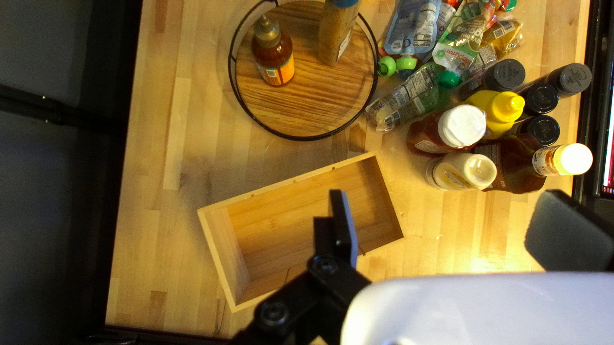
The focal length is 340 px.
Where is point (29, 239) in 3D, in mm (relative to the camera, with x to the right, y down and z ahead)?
(-480, 105, 584)

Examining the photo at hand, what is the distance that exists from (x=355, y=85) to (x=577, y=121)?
38.2 centimetres

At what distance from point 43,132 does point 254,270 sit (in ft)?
1.48

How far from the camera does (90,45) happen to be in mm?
697

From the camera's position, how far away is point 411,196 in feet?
1.87

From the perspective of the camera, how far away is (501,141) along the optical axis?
1.578 feet

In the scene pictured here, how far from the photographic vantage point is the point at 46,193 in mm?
611

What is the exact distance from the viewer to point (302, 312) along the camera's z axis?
0.314 ft

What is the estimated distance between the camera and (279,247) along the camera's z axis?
0.56m

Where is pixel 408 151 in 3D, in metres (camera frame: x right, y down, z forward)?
(0.175, -0.046, 0.570)

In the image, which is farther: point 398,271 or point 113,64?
point 113,64

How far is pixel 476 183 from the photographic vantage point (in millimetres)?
431

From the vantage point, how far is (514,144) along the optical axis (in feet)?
1.50

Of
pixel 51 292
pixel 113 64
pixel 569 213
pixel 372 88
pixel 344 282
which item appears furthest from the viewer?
pixel 113 64

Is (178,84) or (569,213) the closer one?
(569,213)

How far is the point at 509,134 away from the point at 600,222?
16.22 inches

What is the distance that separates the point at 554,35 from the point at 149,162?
725 mm

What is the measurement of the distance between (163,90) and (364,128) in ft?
1.16

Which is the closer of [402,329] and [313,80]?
[402,329]

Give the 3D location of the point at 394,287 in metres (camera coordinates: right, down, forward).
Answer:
(0.021, 0.025, 0.078)

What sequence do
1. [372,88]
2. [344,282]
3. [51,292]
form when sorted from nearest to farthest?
1. [344,282]
2. [372,88]
3. [51,292]

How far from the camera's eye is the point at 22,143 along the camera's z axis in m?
0.56

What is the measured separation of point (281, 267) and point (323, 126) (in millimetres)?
245
